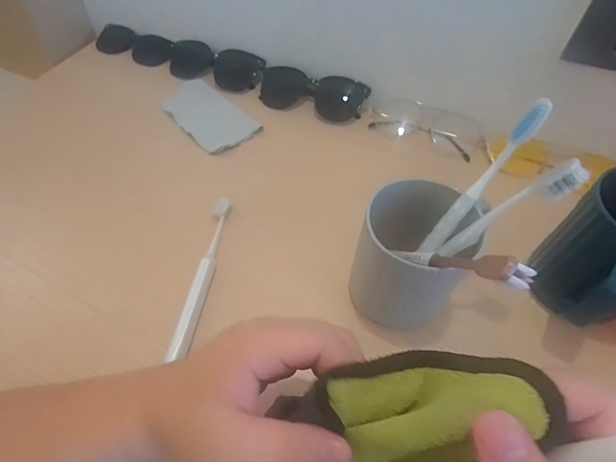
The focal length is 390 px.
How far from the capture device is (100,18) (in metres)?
0.573

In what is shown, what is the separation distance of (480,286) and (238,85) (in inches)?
15.02

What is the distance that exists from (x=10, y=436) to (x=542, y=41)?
58.0cm

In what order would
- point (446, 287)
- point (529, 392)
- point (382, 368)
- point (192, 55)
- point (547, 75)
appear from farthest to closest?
point (192, 55) > point (547, 75) > point (446, 287) > point (382, 368) > point (529, 392)

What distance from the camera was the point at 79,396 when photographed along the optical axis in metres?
0.234

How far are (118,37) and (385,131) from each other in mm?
406

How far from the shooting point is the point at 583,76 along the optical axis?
1.410 feet

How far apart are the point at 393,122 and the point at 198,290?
1.022ft

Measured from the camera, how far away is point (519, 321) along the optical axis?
0.356 m

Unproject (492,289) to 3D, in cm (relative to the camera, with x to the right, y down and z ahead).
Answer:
(16.5, 5.2, 37.1)

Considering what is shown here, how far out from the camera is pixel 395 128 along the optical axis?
0.487m

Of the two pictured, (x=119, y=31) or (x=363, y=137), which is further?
(x=119, y=31)

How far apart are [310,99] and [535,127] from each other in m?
0.306

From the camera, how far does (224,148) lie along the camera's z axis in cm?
45.6

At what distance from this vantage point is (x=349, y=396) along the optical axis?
0.623 ft

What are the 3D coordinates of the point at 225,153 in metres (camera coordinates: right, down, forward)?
(-0.099, -0.093, 0.456)

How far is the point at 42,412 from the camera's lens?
23.3cm

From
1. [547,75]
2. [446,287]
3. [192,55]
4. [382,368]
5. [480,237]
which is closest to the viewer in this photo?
[382,368]

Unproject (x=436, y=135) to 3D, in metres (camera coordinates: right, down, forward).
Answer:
(0.150, -0.113, 0.478)

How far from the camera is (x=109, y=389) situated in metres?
0.231

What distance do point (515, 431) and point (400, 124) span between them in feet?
1.310

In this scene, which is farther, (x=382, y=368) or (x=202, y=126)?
(x=202, y=126)
